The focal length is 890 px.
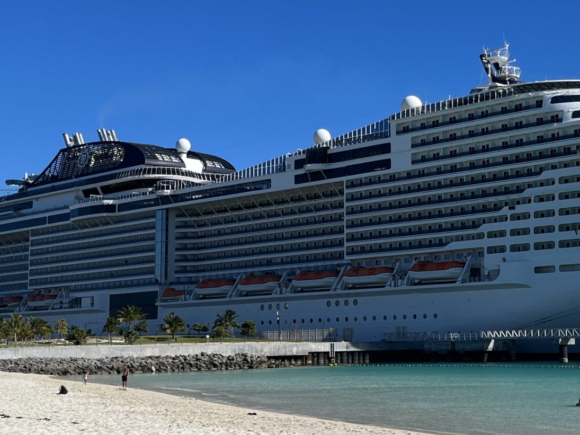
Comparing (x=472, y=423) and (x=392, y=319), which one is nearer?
(x=472, y=423)

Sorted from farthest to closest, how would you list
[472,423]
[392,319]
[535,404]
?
[392,319] > [535,404] > [472,423]

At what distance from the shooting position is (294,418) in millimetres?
30239

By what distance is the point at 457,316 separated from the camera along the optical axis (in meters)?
70.5

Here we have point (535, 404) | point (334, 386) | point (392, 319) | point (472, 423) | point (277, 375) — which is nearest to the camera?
point (472, 423)

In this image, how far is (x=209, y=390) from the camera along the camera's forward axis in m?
50.7

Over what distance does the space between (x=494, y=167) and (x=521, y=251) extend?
31.3 feet

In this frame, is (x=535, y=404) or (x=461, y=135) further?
(x=461, y=135)

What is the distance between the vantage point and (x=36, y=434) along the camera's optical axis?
21984mm

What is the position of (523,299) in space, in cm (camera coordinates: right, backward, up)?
(1735, -6504, -616)

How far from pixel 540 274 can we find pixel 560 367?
6.91 meters

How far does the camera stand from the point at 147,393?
151 feet

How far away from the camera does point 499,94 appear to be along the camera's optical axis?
7348cm

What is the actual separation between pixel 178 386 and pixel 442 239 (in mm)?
28864

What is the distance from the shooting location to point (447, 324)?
2812 inches

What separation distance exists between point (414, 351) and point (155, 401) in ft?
128

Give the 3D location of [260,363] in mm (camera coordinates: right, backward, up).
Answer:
(-2288, -77288, -12353)

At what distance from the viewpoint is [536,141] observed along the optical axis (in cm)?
6897

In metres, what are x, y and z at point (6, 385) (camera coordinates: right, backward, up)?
(-14.53, -49.52, -8.72)

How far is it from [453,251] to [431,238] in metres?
4.04

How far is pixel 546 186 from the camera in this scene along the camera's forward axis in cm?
6448

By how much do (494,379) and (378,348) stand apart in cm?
2629
